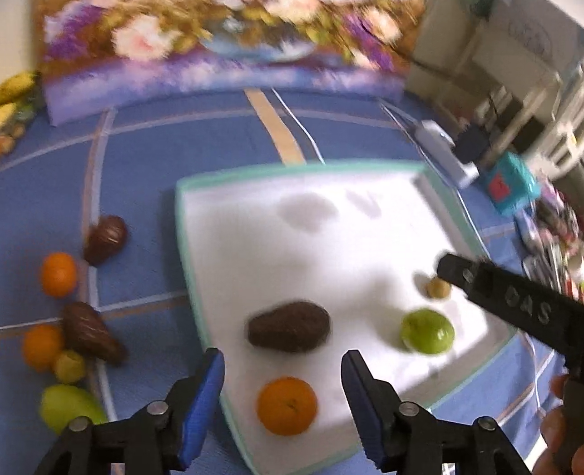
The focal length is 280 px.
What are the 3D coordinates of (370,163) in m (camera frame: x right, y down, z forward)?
(0.083, -0.080, 0.282)

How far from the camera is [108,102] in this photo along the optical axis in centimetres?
29.1

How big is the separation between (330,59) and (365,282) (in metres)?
0.351

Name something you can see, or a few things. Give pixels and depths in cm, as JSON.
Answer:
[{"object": "dark avocado", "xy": [289, 332], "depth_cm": 16.6}, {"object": "small yellow-green fruit", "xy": [69, 367], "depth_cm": 12.4}, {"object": "green fruit", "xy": [64, 407], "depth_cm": 10.0}, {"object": "small tan ball-shaped fruit", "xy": [438, 287], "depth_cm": 22.7}]

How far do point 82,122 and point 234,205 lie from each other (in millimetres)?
264

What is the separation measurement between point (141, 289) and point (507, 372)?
379 millimetres

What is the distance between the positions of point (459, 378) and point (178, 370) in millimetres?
232

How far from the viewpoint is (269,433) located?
150 mm

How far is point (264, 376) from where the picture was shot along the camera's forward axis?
0.563 ft

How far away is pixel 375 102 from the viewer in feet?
1.468

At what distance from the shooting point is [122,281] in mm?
185

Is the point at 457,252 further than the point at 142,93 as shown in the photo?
No

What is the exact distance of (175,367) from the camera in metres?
0.162

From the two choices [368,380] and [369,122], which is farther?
[369,122]

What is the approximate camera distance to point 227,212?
237 mm

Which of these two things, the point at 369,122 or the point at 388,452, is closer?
the point at 388,452

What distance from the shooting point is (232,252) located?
0.218 meters

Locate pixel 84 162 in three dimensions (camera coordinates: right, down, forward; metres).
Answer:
(-0.222, -0.092, 0.235)
